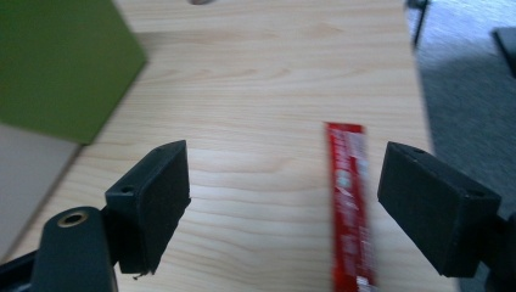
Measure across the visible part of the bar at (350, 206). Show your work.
Real size ≈ 1.9 cm
Endpoints: (332, 208), (366, 206)
Apparent size = sqrt((366 - 332)^2 + (208 - 206)^2) = 34 px
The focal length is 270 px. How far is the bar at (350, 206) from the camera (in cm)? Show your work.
Depth = focal length * real size / apparent size = 270 * 1.9 / 34 = 15.1 cm
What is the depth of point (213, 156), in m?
0.201
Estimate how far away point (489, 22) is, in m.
1.131
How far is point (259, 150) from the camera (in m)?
0.197
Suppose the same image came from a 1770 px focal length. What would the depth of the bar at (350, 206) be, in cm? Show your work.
Depth = focal length * real size / apparent size = 1770 * 1.9 / 34 = 98.9 cm
